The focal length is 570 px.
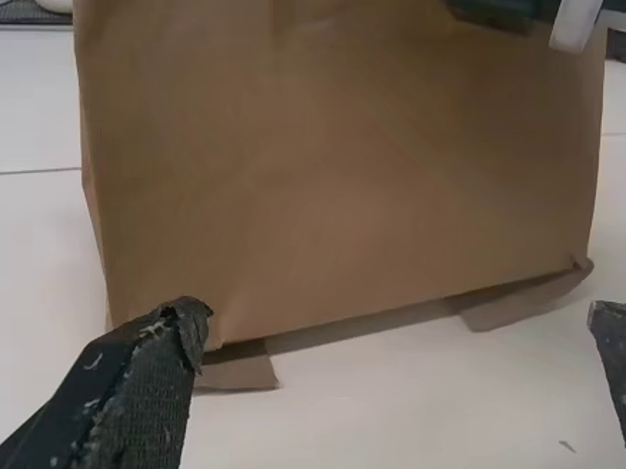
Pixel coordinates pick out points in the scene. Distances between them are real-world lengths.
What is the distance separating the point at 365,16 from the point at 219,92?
51 millimetres

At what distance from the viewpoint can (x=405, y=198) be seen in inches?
8.25

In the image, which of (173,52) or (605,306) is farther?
(173,52)

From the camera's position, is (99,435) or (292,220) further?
(292,220)

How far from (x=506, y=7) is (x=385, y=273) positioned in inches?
4.05

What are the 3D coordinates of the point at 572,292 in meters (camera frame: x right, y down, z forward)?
(0.134, 0.030, 0.282)

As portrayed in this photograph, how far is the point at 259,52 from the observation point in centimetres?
17.7

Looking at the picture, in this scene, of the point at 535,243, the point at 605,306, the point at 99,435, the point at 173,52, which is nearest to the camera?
the point at 99,435

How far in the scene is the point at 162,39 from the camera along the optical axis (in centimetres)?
16.7

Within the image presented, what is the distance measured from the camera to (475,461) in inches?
7.61

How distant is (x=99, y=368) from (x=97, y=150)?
0.116 metres

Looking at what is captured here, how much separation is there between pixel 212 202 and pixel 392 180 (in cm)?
6.4

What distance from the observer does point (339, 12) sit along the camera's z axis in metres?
0.177

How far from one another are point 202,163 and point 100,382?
0.400ft

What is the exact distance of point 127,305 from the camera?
0.190 metres

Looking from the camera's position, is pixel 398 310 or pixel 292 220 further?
pixel 398 310

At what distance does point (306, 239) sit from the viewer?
20.3cm

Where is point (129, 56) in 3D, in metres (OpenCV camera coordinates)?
(-0.051, -0.050, 0.166)

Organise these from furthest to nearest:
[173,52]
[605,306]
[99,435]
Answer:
[173,52]
[605,306]
[99,435]

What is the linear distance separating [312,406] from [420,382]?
0.047 metres

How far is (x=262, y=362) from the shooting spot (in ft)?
0.731

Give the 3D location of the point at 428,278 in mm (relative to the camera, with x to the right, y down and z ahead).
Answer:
(47, 18, 228)

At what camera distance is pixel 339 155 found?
7.69 inches
